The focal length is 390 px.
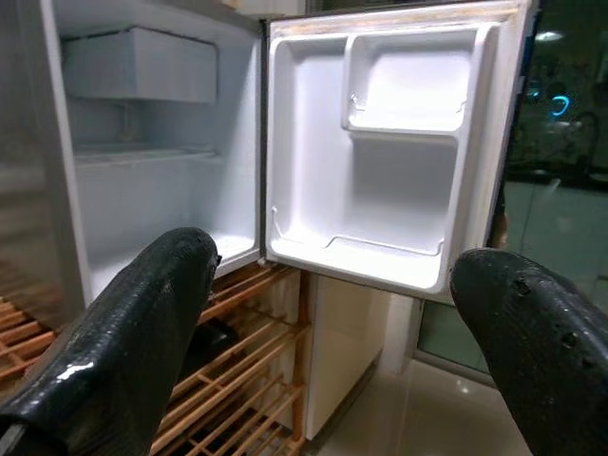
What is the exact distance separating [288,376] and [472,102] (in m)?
0.719

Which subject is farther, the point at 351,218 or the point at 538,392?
the point at 351,218

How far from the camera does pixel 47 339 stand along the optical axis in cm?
49.9

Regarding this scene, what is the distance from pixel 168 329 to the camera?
0.232 ft

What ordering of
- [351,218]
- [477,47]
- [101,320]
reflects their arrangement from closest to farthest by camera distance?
[101,320] → [477,47] → [351,218]

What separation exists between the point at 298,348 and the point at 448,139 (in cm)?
60.0

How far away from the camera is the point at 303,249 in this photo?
2.171 feet

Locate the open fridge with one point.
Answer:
(162, 189)

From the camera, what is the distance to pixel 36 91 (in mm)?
398

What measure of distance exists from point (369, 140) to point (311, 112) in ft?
0.361

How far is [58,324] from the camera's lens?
1.651 ft

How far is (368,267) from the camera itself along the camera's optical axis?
584 mm

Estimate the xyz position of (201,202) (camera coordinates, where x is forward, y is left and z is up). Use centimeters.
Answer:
(79.0, 21.1, 4.2)

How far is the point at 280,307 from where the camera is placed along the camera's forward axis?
32.77 inches

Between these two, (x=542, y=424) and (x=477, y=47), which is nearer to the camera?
(x=542, y=424)

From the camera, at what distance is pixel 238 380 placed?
739 millimetres

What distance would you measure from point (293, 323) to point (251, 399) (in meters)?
0.180

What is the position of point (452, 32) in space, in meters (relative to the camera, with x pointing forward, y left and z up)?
(0.499, -0.193, 0.248)
